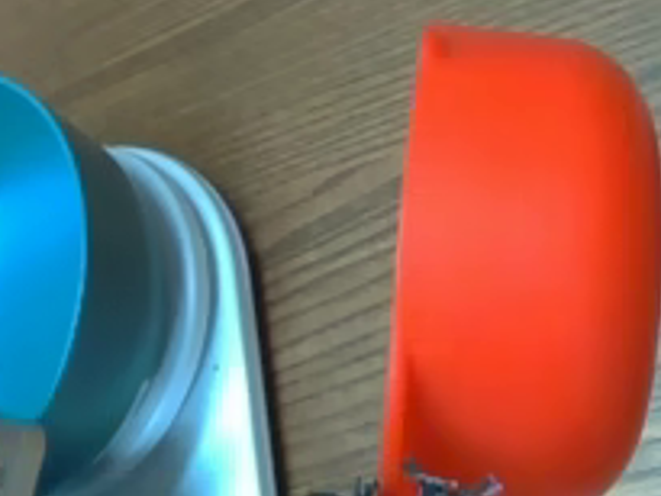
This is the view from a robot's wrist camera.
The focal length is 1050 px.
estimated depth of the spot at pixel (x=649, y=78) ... 35.5 cm
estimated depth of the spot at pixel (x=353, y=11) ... 43.2 cm
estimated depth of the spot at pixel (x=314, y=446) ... 39.7 cm
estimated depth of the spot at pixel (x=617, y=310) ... 9.9 cm
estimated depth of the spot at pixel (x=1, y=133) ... 41.7 cm
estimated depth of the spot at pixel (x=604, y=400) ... 10.0 cm
